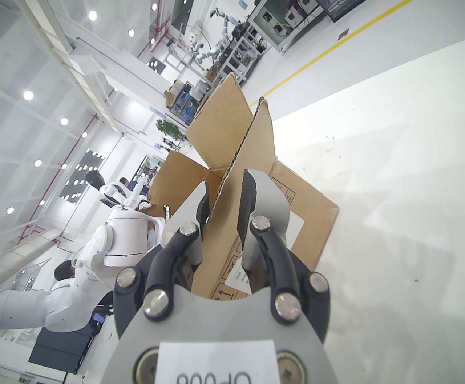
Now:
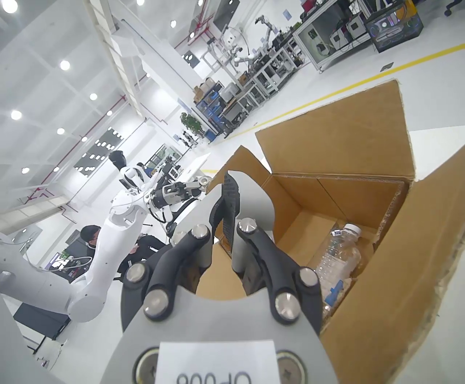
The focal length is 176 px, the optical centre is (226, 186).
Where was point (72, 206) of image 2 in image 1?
[66, 236]
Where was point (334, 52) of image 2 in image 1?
[291, 31]
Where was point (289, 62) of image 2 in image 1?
[252, 50]
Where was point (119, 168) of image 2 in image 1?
[98, 188]
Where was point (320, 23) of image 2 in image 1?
[273, 4]
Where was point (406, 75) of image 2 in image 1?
[362, 38]
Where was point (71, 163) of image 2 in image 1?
[56, 193]
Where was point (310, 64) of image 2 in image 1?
[272, 48]
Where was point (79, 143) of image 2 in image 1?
[60, 171]
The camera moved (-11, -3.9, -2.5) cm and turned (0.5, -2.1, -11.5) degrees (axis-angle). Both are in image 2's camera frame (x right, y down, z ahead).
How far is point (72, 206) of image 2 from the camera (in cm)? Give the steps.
Same point in image 1: (66, 236)
Lens distortion: too large to triangulate
Estimated depth ≈ 687.6 cm
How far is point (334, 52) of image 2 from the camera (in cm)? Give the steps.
Same point in image 1: (291, 31)
Lens distortion: too large to triangulate
Estimated depth ≈ 278.6 cm
